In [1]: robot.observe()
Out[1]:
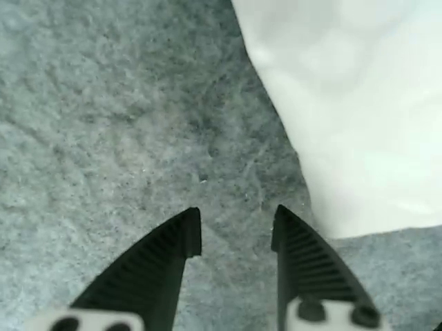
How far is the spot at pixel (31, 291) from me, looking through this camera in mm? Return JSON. {"result_mm": 230}
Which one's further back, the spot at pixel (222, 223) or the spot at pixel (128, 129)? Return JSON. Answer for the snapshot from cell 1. {"result": "spot at pixel (222, 223)"}
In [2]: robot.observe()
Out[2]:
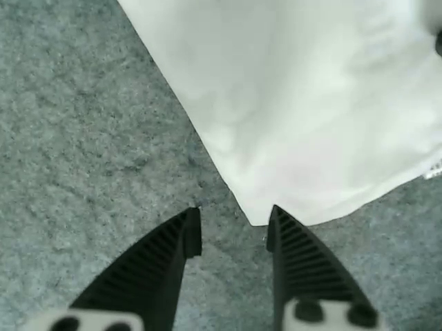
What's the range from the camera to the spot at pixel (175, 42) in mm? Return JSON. {"result_mm": 145}
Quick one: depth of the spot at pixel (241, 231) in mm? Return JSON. {"result_mm": 203}
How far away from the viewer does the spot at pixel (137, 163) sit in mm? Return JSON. {"result_mm": 181}
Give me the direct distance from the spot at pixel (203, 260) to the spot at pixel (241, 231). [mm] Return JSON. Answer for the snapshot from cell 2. {"result_mm": 38}
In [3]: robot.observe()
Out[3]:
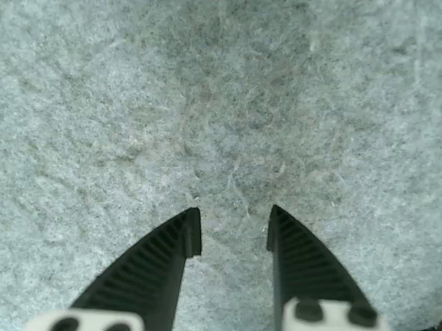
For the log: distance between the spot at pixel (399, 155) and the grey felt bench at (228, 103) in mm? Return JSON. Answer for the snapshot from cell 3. {"result_mm": 88}
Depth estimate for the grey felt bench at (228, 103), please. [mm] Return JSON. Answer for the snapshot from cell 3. {"result_mm": 159}
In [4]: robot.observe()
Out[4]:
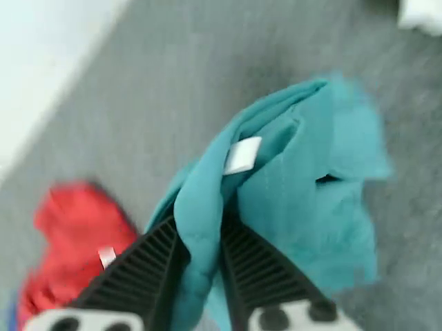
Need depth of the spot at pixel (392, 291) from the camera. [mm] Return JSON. {"result_mm": 264}
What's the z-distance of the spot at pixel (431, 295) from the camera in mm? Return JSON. {"result_mm": 258}
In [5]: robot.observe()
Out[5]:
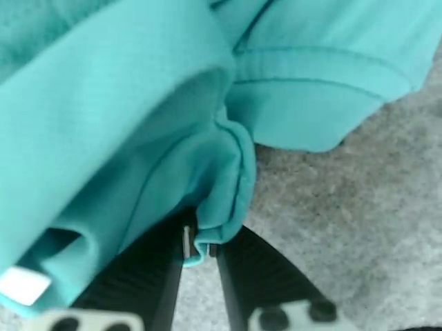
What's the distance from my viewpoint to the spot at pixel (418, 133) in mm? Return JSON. {"result_mm": 107}
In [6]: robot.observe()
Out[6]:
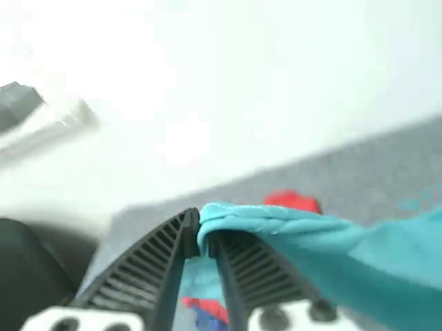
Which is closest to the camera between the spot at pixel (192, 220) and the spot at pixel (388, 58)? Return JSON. {"result": "spot at pixel (192, 220)"}
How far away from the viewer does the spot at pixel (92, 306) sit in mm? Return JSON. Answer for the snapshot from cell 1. {"result_mm": 79}
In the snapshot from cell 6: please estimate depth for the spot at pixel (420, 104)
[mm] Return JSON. {"result_mm": 518}
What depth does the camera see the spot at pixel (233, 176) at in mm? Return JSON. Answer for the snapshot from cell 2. {"result_mm": 180}
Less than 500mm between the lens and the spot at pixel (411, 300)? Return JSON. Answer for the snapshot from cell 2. {"result": true}
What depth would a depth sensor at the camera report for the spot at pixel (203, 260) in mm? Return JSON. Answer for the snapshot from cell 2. {"result_mm": 219}
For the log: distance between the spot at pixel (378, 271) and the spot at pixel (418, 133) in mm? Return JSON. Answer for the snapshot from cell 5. {"result_mm": 73}
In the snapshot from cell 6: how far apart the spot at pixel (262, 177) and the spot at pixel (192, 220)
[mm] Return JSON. {"result_mm": 428}
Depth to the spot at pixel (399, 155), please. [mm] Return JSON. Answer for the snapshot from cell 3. {"result_mm": 156}
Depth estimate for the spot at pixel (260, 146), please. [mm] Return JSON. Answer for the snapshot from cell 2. {"result_mm": 170}
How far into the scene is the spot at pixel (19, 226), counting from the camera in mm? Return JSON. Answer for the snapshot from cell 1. {"result_mm": 184}
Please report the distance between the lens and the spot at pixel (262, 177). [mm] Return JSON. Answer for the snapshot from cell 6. {"result_mm": 540}
